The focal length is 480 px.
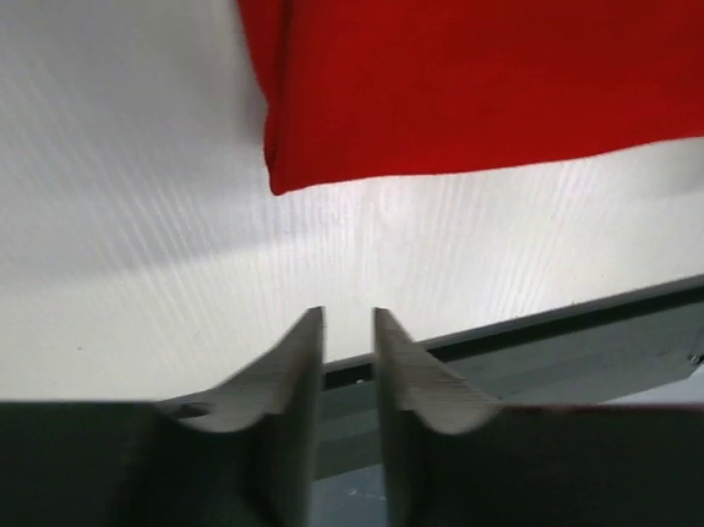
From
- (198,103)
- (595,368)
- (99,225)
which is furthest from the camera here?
(595,368)

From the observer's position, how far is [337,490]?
1.324 feet

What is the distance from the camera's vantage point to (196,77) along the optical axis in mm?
131

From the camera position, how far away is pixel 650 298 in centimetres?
31.3

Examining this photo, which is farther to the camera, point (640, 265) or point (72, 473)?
point (640, 265)

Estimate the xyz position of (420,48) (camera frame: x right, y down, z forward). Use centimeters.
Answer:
(1.8, -5.8, 13.0)

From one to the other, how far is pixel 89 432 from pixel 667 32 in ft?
0.591

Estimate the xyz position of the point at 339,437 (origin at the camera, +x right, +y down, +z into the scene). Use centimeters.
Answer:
(-1.0, 11.8, 32.7)

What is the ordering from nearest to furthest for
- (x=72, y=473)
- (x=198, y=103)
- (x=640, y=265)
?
(x=72, y=473) → (x=198, y=103) → (x=640, y=265)

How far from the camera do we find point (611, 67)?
151 millimetres

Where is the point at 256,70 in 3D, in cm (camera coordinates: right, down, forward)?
(-2.6, -5.2, 13.1)

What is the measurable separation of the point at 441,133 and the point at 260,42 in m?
0.061

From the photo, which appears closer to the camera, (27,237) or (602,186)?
(27,237)

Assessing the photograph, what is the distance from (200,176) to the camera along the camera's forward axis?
15.5cm

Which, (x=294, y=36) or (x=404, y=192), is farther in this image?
(x=404, y=192)

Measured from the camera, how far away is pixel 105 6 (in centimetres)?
11.3

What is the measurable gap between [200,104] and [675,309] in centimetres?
33.0

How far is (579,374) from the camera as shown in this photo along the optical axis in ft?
1.213

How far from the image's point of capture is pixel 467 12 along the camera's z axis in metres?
0.126

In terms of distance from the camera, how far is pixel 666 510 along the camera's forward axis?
29 millimetres

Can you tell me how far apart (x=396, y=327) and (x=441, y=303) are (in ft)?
0.422

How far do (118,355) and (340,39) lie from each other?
0.555 ft

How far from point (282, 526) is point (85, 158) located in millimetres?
121
